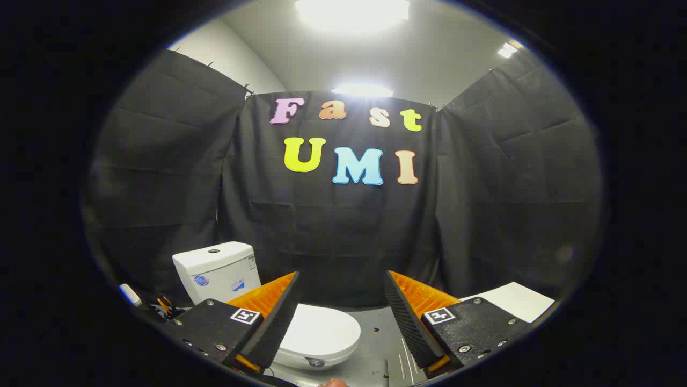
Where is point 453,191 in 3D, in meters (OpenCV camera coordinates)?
(0.676, -0.071, 0.996)

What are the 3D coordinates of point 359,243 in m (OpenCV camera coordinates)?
(0.070, 0.324, 1.121)

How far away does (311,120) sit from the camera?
4.097ft

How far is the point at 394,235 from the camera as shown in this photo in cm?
114.3

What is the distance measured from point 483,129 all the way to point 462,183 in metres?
0.444

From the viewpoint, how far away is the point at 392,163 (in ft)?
3.975

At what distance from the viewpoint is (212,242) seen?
94.6cm

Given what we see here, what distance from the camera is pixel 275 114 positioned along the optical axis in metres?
1.246

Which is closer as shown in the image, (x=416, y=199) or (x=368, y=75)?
(x=416, y=199)

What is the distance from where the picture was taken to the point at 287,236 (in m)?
1.107

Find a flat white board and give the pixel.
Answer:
[517, 301]

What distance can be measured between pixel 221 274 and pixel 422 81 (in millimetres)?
3179

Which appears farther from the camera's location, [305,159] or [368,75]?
[368,75]

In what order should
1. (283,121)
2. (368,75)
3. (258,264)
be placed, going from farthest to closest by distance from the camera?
(368,75) > (283,121) > (258,264)

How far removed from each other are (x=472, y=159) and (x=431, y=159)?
1.115 feet

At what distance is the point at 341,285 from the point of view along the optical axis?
1.081 meters

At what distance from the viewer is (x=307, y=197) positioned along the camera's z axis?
1.149m

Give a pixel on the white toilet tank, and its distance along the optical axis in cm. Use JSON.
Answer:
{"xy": [218, 271], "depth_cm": 40.7}

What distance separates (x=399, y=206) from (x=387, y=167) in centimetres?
32.3
